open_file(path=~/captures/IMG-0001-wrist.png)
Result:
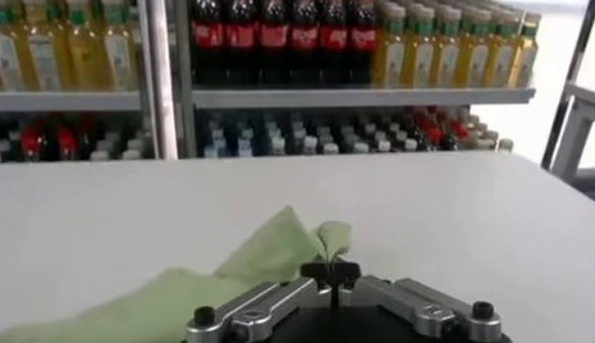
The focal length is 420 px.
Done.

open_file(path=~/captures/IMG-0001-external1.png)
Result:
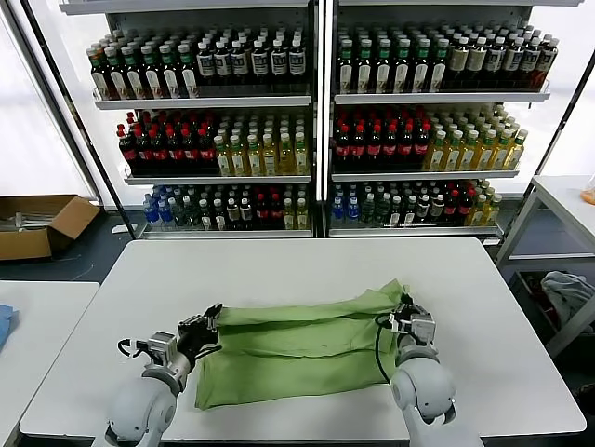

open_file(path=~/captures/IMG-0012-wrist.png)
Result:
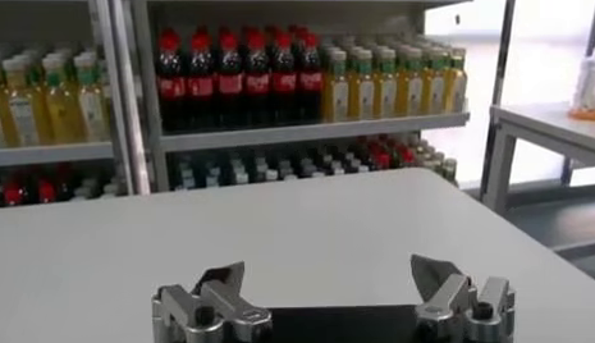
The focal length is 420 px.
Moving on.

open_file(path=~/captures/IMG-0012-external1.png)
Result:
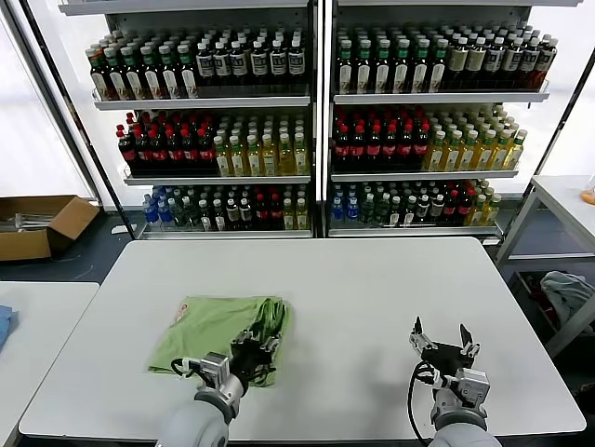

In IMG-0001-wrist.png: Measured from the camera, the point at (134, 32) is 31.4 inches away.
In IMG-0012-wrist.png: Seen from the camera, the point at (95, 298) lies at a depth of 14.5 inches.
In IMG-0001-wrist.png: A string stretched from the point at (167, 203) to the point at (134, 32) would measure 21.2 inches.
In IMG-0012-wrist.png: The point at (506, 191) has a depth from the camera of 44.5 inches.
